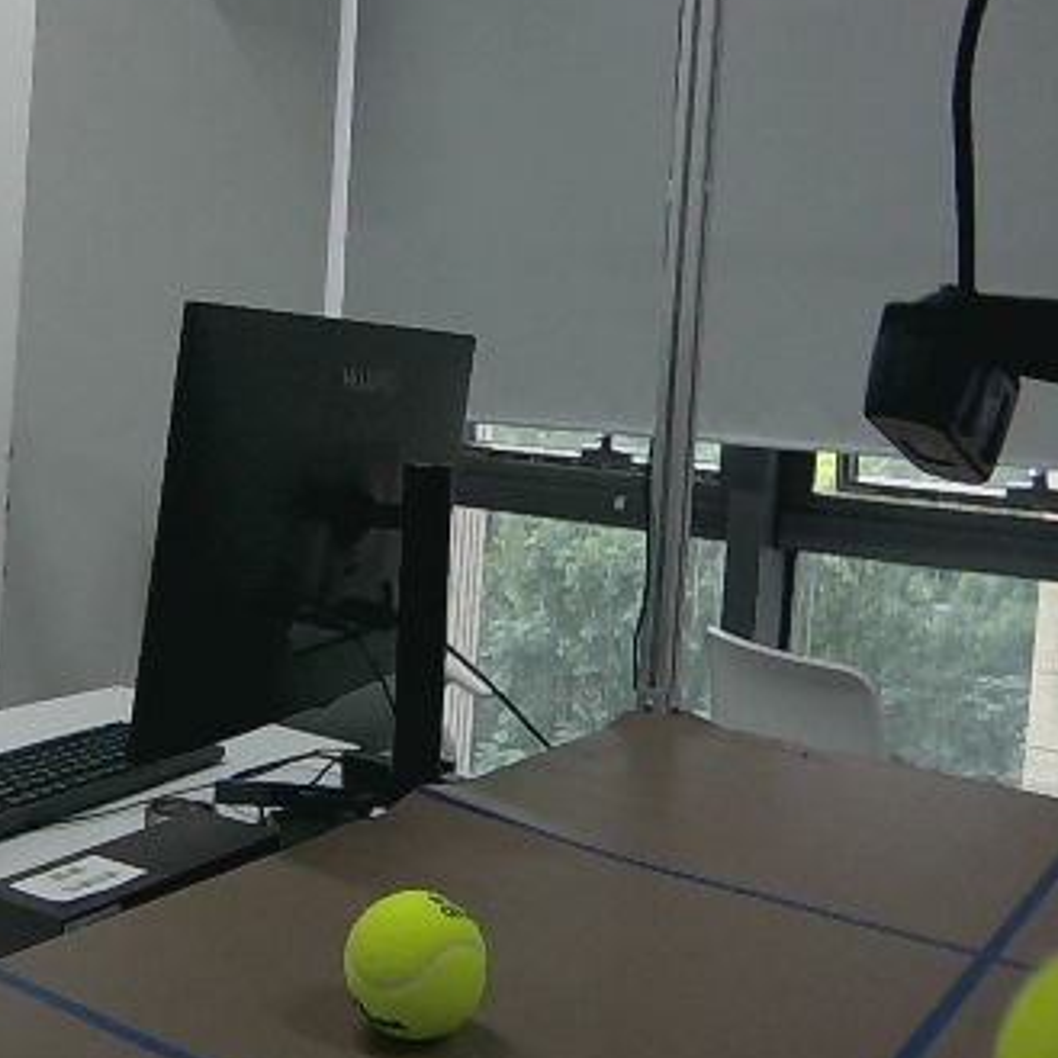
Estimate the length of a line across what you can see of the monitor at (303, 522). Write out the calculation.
Physical size ≈ 32.4 cm
Opposite edges: (277, 723), (330, 318)
Size in the image = √((330 - 277)² + (723 - 318)²) = 408 px
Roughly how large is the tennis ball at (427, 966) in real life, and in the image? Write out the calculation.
Physical size ≈ 6.5 cm
Opposite edges: (345, 966), (483, 966)
Size in the image = 483 - 345 = 138 px
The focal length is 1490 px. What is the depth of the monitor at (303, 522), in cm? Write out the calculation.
Distance = focal length × physical size / size in the image = 1490 × 32.4 / 408 = 118.3 cm
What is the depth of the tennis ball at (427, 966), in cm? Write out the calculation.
Distance = focal length × physical size / size in the image = 1490 × 6.5 / 138 = 70.2 cm
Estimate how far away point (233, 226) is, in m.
2.803
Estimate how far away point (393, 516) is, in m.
1.296
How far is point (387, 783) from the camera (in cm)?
139.9
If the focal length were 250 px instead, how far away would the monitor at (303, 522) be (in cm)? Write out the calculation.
Distance = focal length × physical size / size in the image = 250 × 32.4 / 408 = 19.9 cm
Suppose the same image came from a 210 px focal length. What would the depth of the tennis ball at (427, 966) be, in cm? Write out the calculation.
Distance = focal length × physical size / size in the image = 210 × 6.5 / 138 = 9.9 cm
